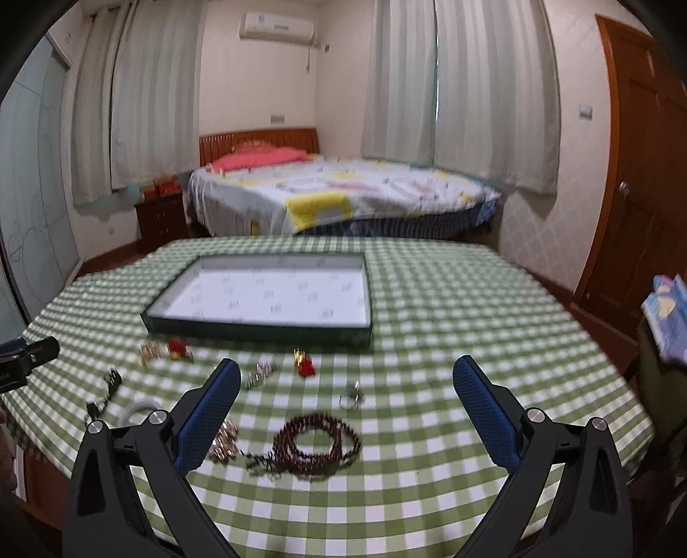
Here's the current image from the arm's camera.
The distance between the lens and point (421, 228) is 1084 millimetres.
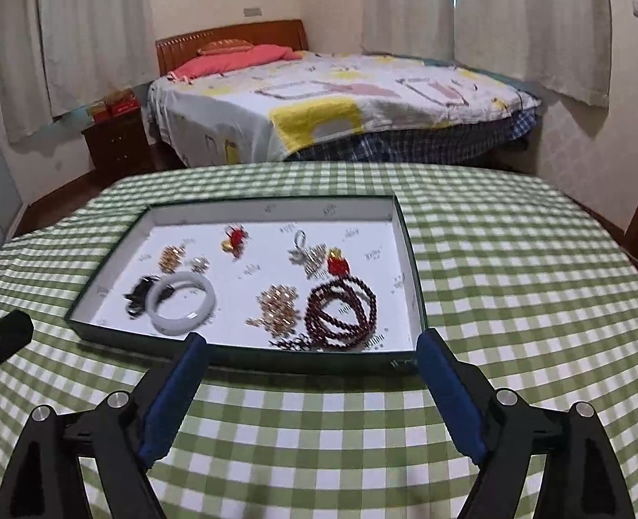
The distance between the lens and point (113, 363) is 225 millimetres.
